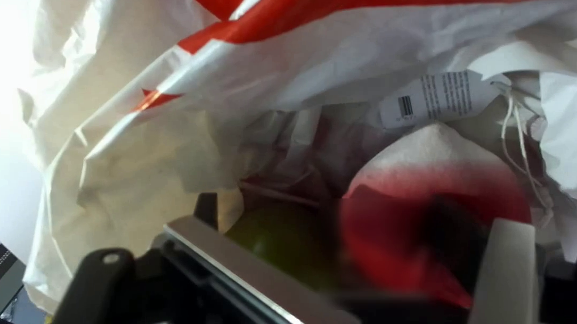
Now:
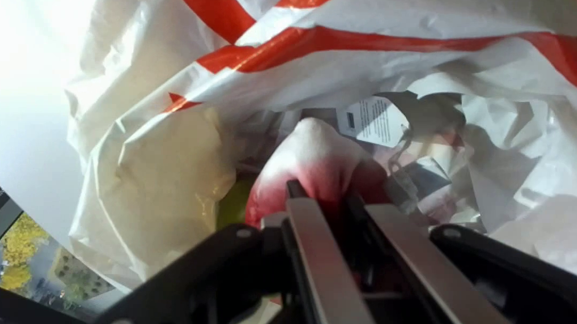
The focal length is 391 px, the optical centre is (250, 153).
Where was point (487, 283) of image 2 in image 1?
on the gripper
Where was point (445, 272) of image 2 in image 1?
on the gripper
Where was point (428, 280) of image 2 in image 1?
on the gripper
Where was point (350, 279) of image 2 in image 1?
on the gripper
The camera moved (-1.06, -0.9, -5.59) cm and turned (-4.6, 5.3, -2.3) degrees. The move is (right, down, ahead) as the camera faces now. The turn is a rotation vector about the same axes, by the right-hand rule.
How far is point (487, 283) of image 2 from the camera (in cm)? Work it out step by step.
In image 1: it moves with the camera, so can't triangulate
Depth by eye ≈ 11.2 cm
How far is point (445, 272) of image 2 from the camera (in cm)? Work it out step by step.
In image 1: it moves with the camera, so can't triangulate
Depth by eye ≈ 9.5 cm
